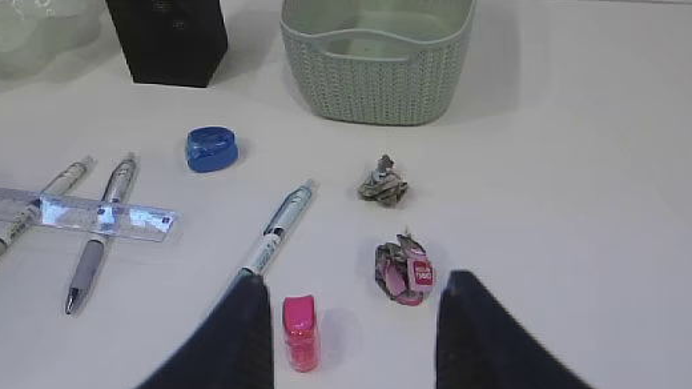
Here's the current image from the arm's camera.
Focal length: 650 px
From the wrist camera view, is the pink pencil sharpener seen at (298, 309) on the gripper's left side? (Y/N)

Y

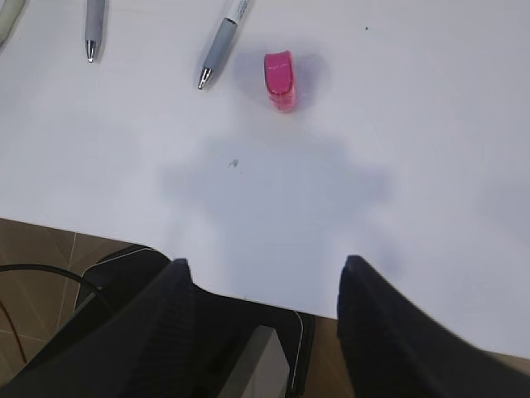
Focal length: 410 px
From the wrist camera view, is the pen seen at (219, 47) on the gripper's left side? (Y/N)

Y

